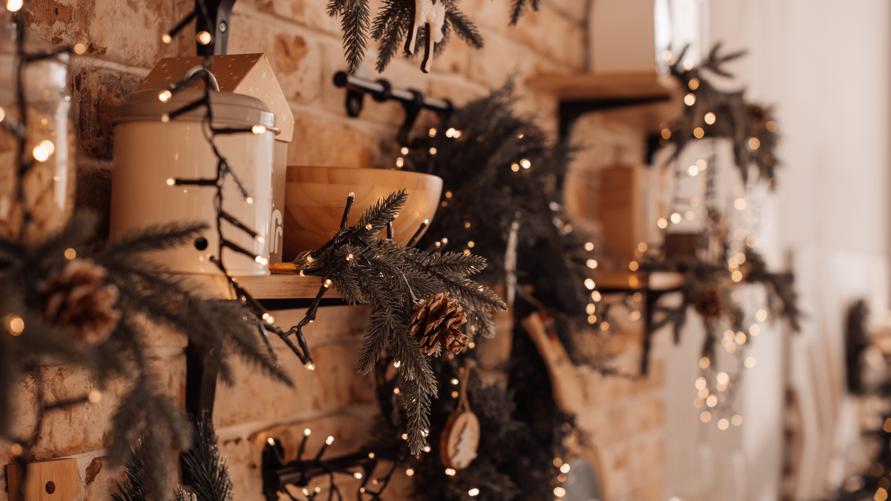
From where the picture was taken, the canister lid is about 96 centimetres away.
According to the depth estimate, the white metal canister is 95 centimetres from the camera.
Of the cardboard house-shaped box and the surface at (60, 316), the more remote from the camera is the cardboard house-shaped box.
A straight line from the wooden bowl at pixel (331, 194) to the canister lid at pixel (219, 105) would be 23 centimetres long.
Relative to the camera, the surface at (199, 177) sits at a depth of 95 centimetres.
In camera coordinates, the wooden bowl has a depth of 116 centimetres.
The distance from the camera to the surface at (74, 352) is 73 centimetres.
